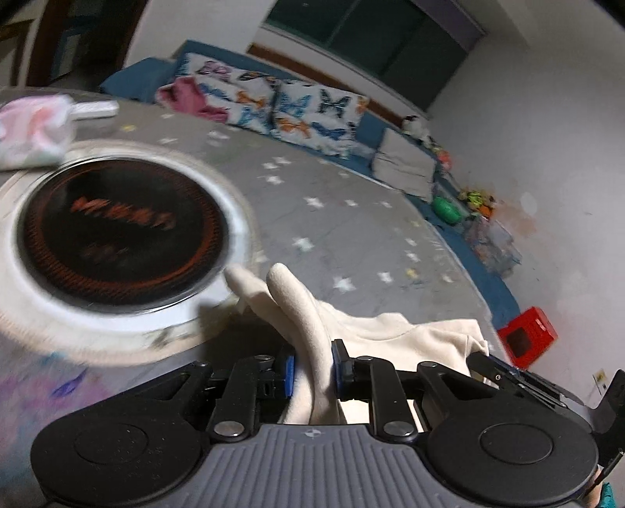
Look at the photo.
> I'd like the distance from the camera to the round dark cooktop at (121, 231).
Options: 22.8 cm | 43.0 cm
22.8 cm
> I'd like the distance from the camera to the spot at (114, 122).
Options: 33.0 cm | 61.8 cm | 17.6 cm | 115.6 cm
33.0 cm
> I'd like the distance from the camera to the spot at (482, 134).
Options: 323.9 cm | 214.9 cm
214.9 cm
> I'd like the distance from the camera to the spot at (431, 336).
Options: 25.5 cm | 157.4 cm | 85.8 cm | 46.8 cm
25.5 cm
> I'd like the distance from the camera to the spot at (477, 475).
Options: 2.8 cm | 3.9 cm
3.9 cm
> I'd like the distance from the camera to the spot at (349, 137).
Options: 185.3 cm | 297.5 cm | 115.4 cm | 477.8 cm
185.3 cm
